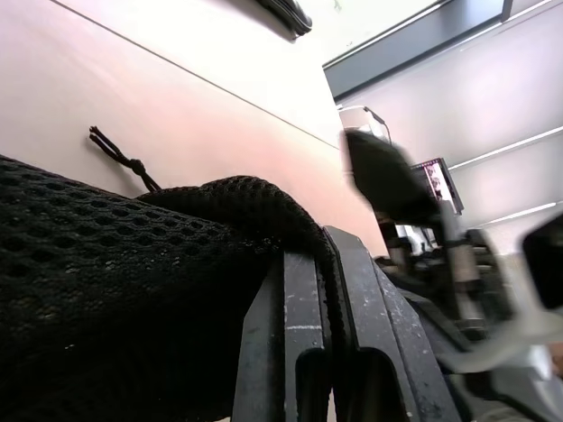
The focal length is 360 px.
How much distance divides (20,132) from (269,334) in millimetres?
136

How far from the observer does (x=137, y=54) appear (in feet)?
0.73

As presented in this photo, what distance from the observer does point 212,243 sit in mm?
83

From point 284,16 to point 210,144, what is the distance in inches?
15.00

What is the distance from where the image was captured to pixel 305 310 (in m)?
0.06

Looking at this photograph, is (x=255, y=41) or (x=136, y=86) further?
(x=255, y=41)

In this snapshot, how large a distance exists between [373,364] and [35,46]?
189 mm

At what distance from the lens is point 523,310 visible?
0.14 m

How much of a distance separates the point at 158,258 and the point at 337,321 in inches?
1.58

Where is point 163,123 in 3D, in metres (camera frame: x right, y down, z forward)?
(-0.073, -0.055, 0.221)

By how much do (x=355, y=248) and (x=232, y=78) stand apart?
11.50 inches

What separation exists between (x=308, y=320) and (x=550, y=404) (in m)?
0.19

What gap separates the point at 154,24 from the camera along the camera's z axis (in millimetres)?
252

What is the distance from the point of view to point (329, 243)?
0.272ft

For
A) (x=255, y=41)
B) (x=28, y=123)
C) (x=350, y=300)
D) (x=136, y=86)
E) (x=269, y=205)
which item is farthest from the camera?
(x=255, y=41)

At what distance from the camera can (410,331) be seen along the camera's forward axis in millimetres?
63

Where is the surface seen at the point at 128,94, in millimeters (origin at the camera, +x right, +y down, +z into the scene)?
(-87, -67, 202)

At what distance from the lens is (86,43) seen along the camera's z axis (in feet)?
0.61

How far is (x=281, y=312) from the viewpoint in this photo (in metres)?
0.07

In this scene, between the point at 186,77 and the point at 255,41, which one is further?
the point at 255,41

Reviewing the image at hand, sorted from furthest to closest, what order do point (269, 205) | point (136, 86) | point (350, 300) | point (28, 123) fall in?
point (136, 86), point (28, 123), point (269, 205), point (350, 300)

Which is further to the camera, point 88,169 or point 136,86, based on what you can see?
point 136,86

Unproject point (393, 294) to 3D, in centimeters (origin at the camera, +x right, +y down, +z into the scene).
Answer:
(2.2, 1.6, 6.9)
